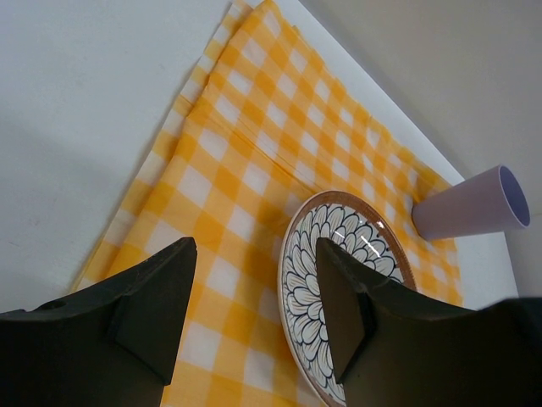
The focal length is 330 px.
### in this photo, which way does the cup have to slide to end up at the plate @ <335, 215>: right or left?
left

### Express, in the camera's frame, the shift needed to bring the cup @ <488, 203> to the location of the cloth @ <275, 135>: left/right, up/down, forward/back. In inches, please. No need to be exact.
11 to the left, 3 up, 3 back

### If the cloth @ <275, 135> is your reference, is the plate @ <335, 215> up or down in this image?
down

